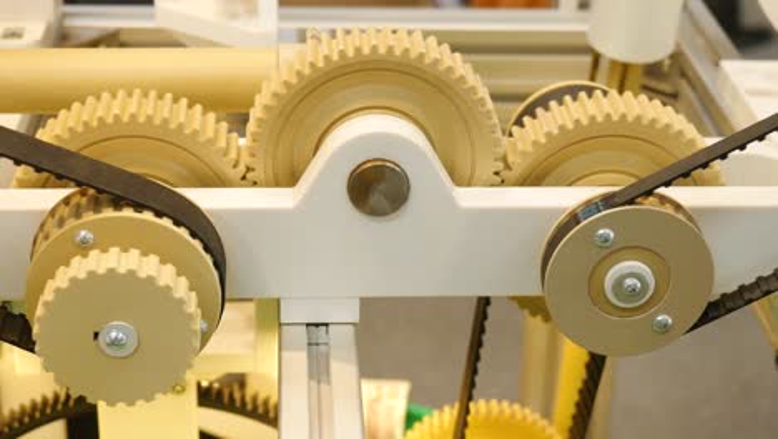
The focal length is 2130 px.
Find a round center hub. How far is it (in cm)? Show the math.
Pixel: (629, 283)
Opposite edges: (605, 291), (652, 276)
Apparent size = √((652 - 605)² + (291 - 276)²) = 49 px
Physical size ≈ 2.8 cm
Depth = focal length · physical size / apparent size = 2130 · 2.8 / 49 = 121.7 cm
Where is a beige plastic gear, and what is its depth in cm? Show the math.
Pixel: (373, 88)
Opposite edges: (253, 108), (492, 105)
Apparent size = √((492 - 253)² + (108 - 105)²) = 239 px
Physical size ≈ 13.7 cm
Depth = focal length · physical size / apparent size = 2130 · 13.7 / 239 = 122.1 cm
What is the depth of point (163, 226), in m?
1.16
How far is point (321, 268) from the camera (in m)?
1.23
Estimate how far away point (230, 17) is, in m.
1.55
